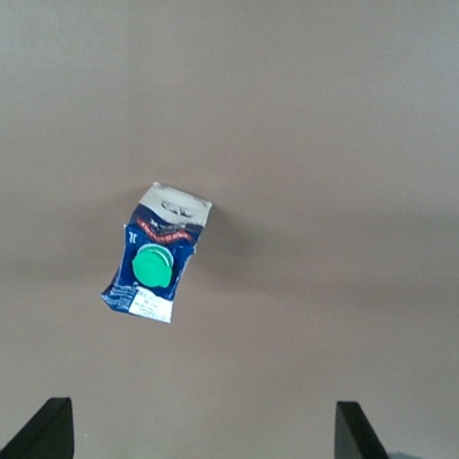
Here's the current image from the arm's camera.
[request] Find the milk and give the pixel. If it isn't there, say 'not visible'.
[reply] (152, 269)
